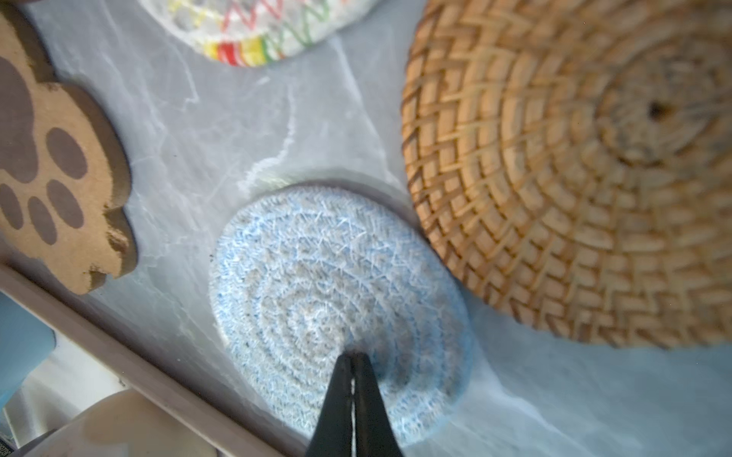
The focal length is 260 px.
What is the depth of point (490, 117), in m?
0.062
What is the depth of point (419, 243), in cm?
7.7
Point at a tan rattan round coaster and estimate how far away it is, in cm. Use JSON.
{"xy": [568, 105], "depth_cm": 5.7}
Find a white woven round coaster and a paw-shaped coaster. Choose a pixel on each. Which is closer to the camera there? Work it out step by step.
White woven round coaster: at (329, 280), depth: about 8.8 cm
Paw-shaped coaster: at (65, 172), depth: about 11.6 cm
Compare the depths: 8.8 < 11.6
Closer to the camera: white woven round coaster
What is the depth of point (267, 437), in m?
0.139
